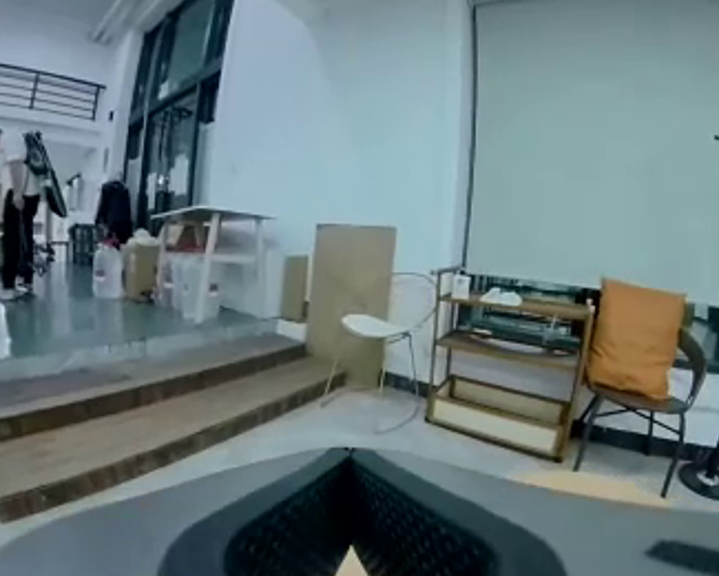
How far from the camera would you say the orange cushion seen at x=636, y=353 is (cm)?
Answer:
117 cm
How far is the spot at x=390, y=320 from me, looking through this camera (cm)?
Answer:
205 cm
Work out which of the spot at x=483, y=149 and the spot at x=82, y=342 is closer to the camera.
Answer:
the spot at x=82, y=342
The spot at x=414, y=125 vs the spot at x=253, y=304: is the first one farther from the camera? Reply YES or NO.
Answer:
NO
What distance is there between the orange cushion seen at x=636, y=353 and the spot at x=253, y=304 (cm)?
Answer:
236 cm
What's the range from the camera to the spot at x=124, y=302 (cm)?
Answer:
245 cm
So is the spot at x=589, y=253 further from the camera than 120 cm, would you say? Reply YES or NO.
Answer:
YES
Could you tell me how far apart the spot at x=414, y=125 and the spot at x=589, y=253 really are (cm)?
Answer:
124 cm
